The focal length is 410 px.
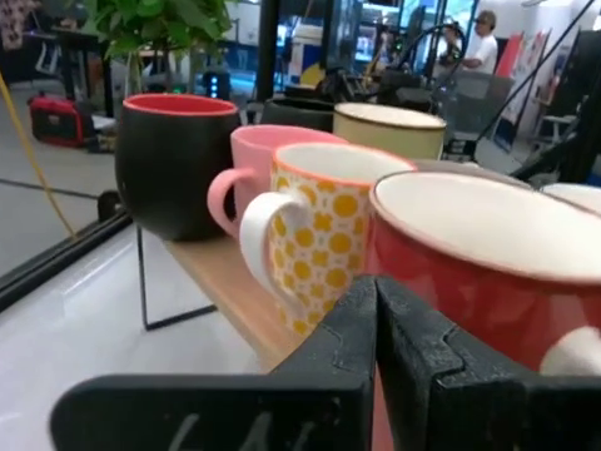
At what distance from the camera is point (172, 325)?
1.597 ft

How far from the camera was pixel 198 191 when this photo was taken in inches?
12.27

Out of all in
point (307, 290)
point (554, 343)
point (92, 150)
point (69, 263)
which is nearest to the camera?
point (554, 343)

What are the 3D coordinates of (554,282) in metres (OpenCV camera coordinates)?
(0.067, 0.015, 0.101)

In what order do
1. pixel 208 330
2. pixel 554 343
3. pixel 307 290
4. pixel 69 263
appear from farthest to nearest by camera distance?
pixel 69 263
pixel 208 330
pixel 307 290
pixel 554 343

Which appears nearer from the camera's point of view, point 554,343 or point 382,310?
point 382,310

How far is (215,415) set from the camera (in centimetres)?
3.6

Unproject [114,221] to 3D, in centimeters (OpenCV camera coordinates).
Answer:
(-30.5, -0.7, 69.6)

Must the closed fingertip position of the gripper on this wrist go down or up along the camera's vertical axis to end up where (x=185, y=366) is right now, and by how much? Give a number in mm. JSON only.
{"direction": "down", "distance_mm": 126}

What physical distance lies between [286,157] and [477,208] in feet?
0.38

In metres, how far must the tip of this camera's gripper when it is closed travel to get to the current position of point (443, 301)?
0.02

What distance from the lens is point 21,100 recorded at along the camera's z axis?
4.79 metres

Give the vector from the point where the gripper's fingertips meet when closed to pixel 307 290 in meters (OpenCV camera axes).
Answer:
(-0.016, 0.015, 0.116)

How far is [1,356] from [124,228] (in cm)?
30.5

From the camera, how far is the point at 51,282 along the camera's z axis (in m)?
0.55

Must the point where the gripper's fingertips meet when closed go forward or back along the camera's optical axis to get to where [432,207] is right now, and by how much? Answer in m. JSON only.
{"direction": "forward", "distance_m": 0.045}

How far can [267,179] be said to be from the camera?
0.26 meters

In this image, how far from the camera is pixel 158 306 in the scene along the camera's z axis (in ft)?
1.70

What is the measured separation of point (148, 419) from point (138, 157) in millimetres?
294

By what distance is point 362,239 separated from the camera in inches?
8.08

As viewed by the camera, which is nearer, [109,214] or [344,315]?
[344,315]

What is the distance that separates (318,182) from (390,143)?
13.3 centimetres

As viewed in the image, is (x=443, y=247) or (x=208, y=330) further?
(x=208, y=330)

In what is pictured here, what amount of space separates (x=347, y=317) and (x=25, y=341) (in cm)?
48.1

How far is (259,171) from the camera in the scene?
0.27 meters

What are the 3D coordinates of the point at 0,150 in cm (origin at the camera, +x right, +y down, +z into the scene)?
(-264.7, -66.0, 381.6)

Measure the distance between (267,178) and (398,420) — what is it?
20.0 cm
